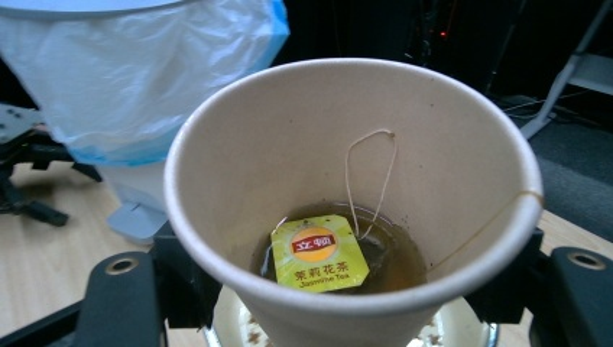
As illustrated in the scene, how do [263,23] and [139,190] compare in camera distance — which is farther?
[139,190]

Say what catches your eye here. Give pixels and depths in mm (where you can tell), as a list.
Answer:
- yellow tea bag tag (318, 253)
- cup (354, 210): 141 mm

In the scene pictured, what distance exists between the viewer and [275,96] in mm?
93

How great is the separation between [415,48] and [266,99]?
197.2 cm

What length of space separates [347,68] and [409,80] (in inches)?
0.72

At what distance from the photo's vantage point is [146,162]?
266 mm

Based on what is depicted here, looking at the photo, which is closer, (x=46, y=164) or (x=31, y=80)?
(x=31, y=80)

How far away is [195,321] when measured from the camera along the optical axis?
0.248 feet

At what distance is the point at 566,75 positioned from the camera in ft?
4.968

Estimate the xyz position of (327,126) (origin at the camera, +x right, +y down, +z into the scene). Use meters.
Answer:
(0.008, -0.016, 0.110)

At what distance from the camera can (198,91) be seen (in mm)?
247

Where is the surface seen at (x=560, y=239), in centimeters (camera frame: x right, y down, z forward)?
(28.1, 7.3, 34.5)

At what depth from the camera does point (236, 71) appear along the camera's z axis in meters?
0.254

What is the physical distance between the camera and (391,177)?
0.387 feet

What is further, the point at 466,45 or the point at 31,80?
the point at 466,45

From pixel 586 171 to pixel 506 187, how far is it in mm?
1846

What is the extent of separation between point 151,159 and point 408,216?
22.6 centimetres

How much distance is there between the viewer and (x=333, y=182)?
0.133 m
